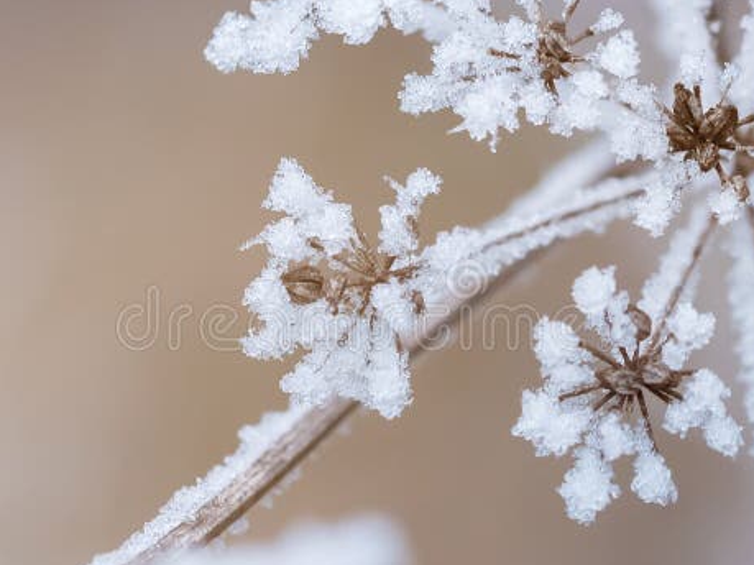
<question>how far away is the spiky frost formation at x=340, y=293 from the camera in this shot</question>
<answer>73 mm</answer>
